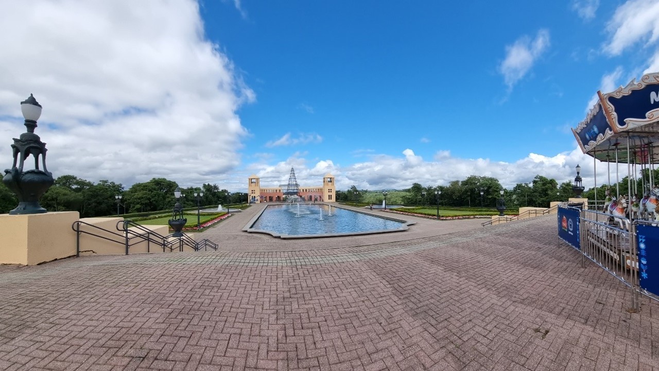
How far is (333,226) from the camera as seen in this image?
784 inches

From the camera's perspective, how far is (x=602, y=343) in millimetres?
3154

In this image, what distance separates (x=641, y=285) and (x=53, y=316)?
9195 millimetres

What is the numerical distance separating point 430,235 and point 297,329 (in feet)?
33.4

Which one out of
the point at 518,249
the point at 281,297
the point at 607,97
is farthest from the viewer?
the point at 518,249

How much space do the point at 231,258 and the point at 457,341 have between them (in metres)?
5.32

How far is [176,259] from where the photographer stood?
19.8 ft

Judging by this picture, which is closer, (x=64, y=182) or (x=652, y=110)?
(x=652, y=110)

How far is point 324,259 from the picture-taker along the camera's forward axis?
6.77 m

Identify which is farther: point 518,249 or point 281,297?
point 518,249

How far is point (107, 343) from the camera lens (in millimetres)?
2848

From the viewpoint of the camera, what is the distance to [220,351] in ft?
9.34

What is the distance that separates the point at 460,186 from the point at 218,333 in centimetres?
5411

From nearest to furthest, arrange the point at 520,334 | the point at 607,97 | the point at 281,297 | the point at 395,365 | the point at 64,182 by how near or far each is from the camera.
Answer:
the point at 395,365, the point at 520,334, the point at 281,297, the point at 607,97, the point at 64,182

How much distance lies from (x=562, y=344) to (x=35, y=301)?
24.5 feet

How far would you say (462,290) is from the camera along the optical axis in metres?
4.83

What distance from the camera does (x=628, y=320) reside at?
370 centimetres

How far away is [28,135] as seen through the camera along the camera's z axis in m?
6.09

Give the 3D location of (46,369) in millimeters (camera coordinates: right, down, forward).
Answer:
(-2799, 1816, 2426)

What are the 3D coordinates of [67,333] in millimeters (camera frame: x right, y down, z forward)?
(-3213, 1817, 3010)

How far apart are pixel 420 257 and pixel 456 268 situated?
1.13 meters

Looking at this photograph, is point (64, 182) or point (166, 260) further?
point (64, 182)

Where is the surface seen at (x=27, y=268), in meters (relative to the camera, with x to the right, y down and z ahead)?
(-6.53, 1.80, 5.30)
